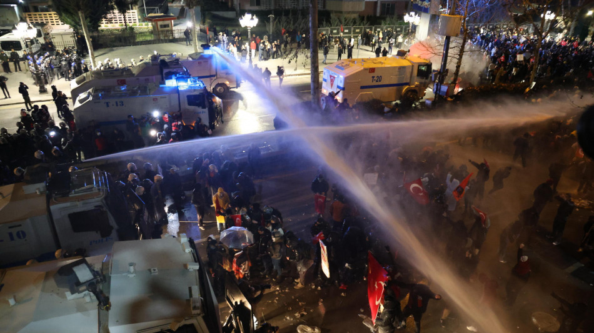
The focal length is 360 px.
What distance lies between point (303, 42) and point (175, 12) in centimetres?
2348

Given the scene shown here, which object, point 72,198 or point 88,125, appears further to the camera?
point 88,125

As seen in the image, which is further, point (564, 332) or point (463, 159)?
point (463, 159)

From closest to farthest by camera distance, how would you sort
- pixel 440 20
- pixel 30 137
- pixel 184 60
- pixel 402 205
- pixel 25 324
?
1. pixel 25 324
2. pixel 402 205
3. pixel 30 137
4. pixel 440 20
5. pixel 184 60

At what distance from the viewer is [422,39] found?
31922 mm

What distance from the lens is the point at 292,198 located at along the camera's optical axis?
1070cm

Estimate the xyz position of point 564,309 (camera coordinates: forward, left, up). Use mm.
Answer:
(6738, -4987, -2665)

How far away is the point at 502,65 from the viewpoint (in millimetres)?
22469

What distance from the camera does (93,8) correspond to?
109 feet

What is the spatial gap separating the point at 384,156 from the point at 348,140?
150 centimetres

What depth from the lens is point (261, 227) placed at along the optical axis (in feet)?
23.6

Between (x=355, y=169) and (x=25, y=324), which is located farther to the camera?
(x=355, y=169)

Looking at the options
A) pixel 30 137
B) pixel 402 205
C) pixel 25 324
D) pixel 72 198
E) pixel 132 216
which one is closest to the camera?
pixel 25 324

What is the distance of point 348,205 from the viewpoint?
8.34 metres

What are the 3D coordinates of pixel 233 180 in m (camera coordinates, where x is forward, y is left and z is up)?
(9.34, 1.64, -0.37)

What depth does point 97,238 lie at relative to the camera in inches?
242

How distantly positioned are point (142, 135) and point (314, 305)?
29.3 feet

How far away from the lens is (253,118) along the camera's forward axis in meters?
17.7

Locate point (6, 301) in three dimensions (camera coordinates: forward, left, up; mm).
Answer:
(3873, 3107, -1445)

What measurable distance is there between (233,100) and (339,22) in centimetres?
2291

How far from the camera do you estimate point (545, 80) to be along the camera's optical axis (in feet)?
62.4

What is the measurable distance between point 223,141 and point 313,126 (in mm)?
3557

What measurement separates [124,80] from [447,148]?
552 inches
